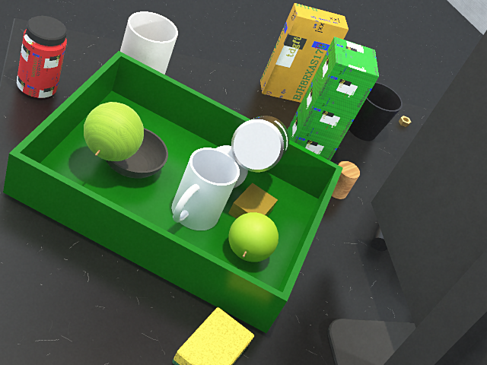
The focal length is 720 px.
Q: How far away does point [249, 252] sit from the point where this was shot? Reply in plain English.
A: Approximately 988 millimeters.
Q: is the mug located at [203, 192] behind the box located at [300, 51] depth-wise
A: No
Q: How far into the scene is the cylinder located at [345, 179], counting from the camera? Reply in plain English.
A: 1159 millimeters.
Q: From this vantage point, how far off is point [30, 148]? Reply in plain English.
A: 957 millimeters from the camera.
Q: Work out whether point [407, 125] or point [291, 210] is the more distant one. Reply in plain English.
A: Point [407, 125] is farther.
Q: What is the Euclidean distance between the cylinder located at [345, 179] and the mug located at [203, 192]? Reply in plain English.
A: Just about 281 millimeters.
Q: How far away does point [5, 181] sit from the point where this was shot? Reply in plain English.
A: Roughly 956 millimeters from the viewpoint.
